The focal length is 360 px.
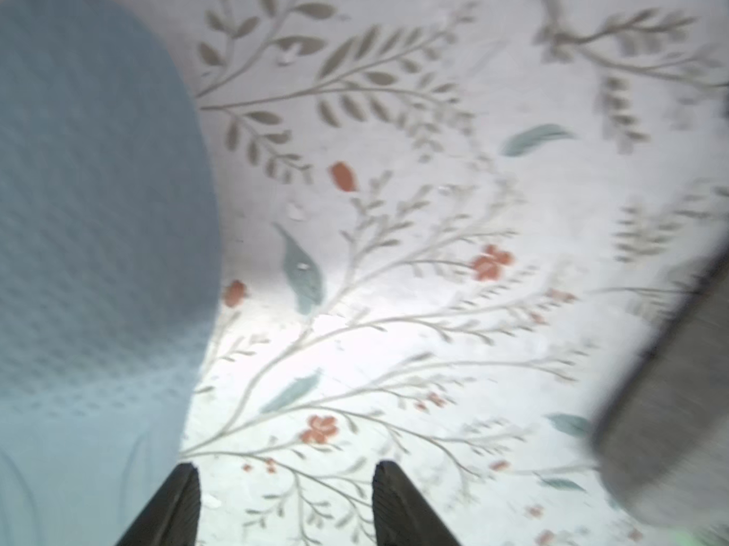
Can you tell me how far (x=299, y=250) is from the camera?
0.112 metres

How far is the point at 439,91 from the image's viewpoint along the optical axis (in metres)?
0.107

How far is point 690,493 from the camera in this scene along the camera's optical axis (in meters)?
0.170

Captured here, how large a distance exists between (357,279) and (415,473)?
9.5 cm

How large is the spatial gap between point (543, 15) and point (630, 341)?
12.0 centimetres

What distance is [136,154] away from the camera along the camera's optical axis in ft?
0.287

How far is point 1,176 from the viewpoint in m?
0.078

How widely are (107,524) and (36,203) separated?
12.4 cm

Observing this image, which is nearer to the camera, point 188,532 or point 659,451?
point 188,532

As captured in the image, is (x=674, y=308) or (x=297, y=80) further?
(x=674, y=308)

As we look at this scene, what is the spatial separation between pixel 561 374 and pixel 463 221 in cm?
8.1

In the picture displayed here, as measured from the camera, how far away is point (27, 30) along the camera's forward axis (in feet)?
0.236

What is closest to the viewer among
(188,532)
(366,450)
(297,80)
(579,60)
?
(188,532)

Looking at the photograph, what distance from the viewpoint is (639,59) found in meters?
0.121

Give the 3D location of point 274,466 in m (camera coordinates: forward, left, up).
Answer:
(0.141, 0.038, -0.075)

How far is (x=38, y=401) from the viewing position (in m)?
0.099

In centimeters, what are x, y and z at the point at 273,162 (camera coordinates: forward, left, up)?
(10.0, 2.7, 3.0)

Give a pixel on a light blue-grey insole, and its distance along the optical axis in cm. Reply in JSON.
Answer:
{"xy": [59, 213], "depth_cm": 8.5}
